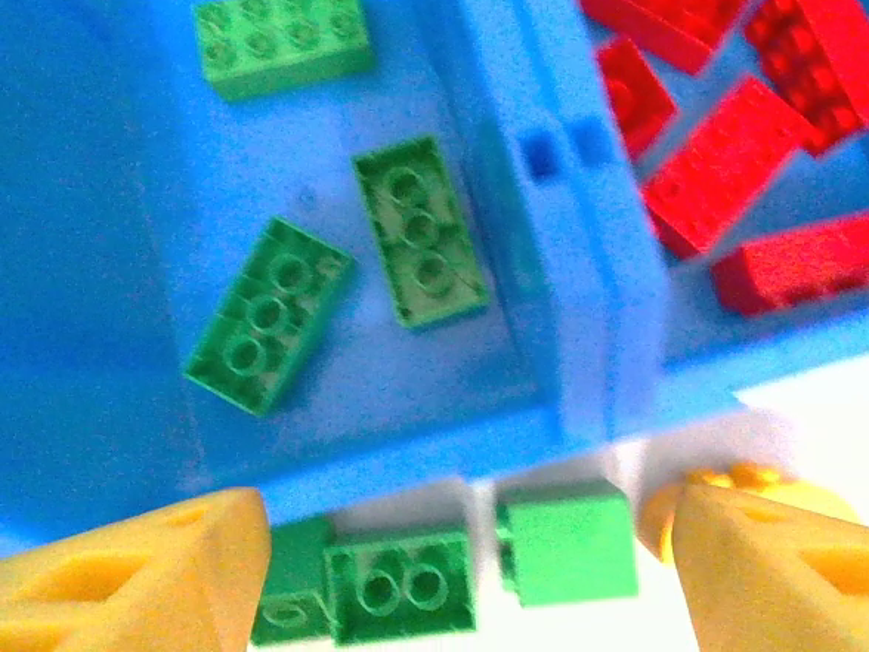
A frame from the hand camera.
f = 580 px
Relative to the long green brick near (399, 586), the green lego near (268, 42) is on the left in the image.
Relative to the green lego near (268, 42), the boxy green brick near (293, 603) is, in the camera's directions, 17 millimetres right, 198 millimetres down and 25 millimetres back.
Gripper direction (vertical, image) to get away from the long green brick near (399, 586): up.
